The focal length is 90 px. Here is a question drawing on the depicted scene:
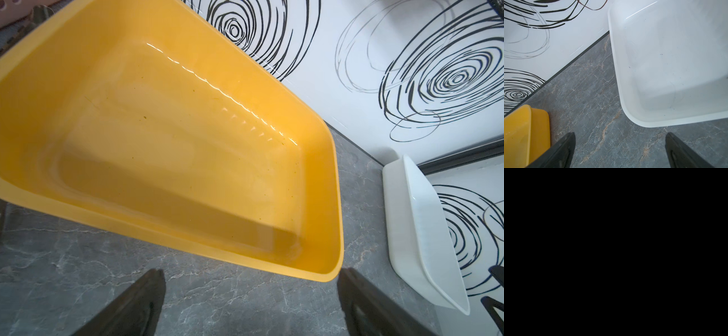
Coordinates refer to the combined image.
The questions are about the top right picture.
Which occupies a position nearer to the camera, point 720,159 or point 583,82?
point 720,159

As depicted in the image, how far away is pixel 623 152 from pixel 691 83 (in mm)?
218

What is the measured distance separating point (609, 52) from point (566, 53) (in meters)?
0.205

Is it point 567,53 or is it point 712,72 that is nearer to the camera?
point 712,72

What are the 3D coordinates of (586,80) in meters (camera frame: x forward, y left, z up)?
(0.338, 0.105, 0.013)

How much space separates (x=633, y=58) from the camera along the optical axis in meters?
0.280

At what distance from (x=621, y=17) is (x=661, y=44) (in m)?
0.163

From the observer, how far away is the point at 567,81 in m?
0.378

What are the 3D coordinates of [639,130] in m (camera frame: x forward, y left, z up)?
(0.225, -0.056, -0.105)

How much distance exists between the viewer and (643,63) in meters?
0.263

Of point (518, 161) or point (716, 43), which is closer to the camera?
point (716, 43)

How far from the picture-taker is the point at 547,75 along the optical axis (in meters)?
0.459

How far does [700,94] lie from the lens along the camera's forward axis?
0.635 feet

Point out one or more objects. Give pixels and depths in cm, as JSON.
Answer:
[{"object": "empty white storage box", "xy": [677, 58], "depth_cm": 23.2}]

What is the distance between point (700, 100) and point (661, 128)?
9.8 centimetres

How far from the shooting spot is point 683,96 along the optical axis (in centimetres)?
20.5

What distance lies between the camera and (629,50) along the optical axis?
29.3 centimetres

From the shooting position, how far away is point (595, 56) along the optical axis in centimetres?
35.5
